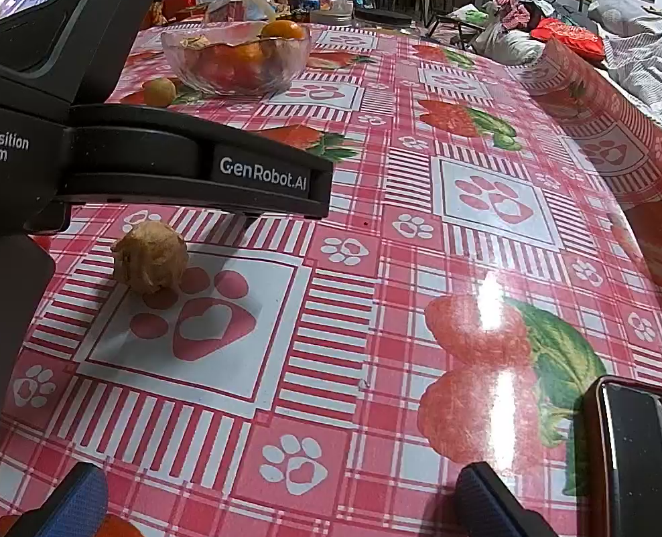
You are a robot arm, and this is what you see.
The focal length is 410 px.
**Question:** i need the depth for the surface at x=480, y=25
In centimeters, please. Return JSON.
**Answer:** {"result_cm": 161.9}

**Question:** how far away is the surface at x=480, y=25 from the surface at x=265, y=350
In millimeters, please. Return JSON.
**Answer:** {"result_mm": 2053}

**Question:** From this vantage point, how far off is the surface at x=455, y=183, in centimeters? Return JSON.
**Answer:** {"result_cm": 21.7}

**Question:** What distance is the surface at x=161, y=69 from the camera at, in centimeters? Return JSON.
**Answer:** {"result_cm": 36.9}

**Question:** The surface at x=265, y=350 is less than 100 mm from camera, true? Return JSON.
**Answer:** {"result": false}

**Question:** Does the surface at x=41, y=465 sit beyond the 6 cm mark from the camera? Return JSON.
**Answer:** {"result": true}

